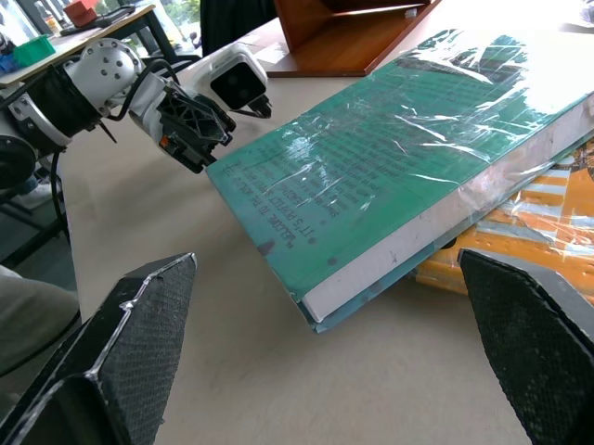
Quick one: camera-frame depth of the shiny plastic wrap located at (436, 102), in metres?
0.233 m

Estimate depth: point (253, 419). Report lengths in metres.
0.178 m

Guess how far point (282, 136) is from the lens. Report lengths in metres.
0.275 m

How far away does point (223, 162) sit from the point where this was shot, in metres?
0.271 m

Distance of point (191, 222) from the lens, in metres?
0.320 m

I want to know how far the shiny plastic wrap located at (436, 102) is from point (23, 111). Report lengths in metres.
0.348 m

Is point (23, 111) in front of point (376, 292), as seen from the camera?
No

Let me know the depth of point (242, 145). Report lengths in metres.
0.397 m

